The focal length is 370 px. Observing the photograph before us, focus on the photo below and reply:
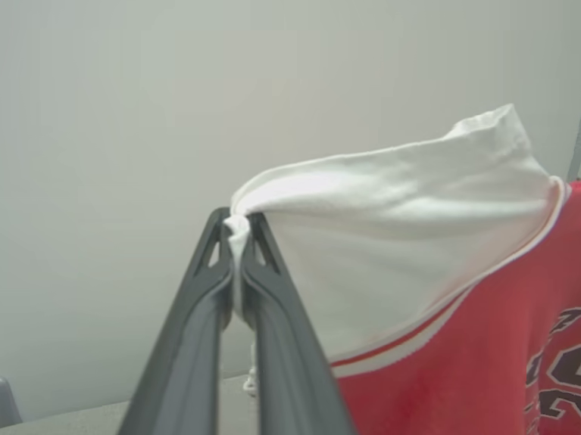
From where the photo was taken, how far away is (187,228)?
24.77 inches

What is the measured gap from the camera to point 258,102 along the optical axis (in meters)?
0.589

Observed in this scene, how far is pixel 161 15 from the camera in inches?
19.55

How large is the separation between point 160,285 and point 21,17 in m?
0.478

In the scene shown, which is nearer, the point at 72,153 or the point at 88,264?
the point at 72,153

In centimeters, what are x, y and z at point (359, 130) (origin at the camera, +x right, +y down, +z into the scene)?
(11.7, -15.2, 66.1)

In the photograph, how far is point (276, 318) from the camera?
2.98 inches

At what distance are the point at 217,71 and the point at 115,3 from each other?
0.174 m

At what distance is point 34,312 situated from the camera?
23.97 inches

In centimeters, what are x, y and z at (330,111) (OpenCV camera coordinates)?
(6.7, -17.9, 63.2)

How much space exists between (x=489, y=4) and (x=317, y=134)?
365mm

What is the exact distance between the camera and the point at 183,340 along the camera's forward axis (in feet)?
0.212

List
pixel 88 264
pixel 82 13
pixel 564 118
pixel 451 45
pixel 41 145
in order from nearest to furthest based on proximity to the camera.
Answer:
1. pixel 82 13
2. pixel 41 145
3. pixel 88 264
4. pixel 451 45
5. pixel 564 118

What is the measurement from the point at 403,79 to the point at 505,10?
0.216m

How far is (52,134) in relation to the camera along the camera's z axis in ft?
1.666

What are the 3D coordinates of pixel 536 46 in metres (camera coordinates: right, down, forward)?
(0.438, -0.308, 0.712)

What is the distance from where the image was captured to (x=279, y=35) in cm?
56.2

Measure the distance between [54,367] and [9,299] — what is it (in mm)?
166

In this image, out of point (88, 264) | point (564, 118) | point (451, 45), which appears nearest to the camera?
point (88, 264)

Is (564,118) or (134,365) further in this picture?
(564,118)

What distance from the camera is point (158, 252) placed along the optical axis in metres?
0.631

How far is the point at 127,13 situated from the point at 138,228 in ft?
1.107

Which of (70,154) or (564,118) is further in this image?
(564,118)
